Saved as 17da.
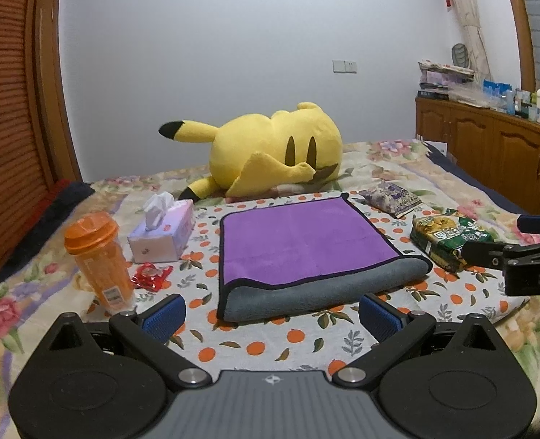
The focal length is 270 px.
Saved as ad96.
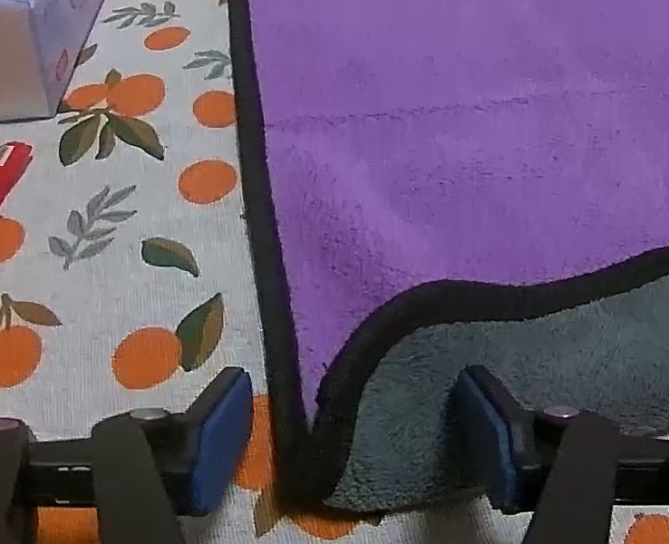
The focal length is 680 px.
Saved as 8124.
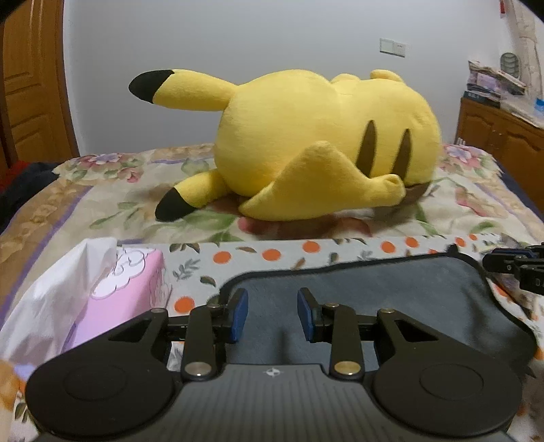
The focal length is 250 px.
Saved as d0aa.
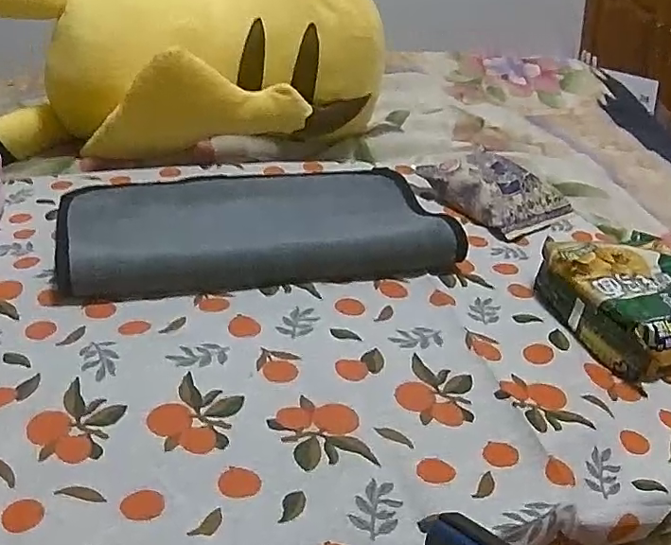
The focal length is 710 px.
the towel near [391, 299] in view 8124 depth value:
0.219 m
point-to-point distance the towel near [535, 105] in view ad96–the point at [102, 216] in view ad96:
0.165 m
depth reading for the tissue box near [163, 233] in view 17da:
0.429 m
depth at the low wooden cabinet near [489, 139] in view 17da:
1.067 m
